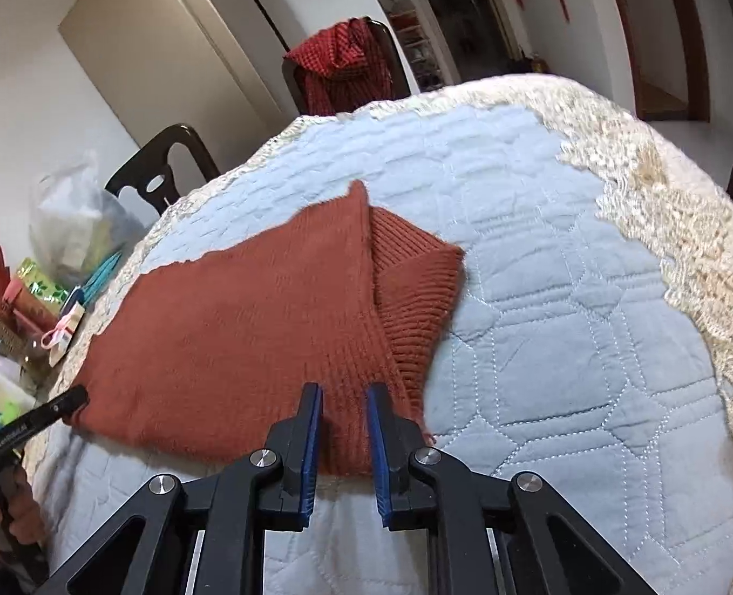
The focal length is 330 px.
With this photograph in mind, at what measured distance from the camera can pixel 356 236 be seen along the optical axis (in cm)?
19.5

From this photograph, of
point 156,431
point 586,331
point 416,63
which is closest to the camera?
point 586,331

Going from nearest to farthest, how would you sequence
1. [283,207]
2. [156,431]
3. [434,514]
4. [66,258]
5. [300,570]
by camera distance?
[434,514], [300,570], [156,431], [283,207], [66,258]

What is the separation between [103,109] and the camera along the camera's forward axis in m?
0.835

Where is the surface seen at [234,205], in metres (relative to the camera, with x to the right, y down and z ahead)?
(-0.168, -0.120, 0.393)

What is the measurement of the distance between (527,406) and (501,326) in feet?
0.129

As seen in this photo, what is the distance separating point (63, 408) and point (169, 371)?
5.60 inches

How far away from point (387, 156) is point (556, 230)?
0.625 ft

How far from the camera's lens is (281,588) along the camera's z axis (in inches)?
3.52

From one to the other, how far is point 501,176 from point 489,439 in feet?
0.580

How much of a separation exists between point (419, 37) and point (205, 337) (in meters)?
3.141

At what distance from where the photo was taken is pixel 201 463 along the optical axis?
0.475 ft

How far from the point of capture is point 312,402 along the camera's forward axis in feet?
0.349

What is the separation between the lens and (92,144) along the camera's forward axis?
80.9 centimetres

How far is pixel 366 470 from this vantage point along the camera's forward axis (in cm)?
11.2

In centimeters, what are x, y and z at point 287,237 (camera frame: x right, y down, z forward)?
(-5.9, -4.5, 24.2)

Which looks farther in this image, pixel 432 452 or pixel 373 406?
pixel 373 406

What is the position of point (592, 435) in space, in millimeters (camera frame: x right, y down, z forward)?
(82, 47, 91)

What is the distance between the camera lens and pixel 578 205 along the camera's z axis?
0.161 m

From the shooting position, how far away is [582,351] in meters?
0.112

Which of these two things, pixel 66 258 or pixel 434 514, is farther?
pixel 66 258

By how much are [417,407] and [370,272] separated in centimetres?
7.4

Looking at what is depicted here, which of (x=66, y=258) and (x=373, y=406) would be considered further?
(x=66, y=258)
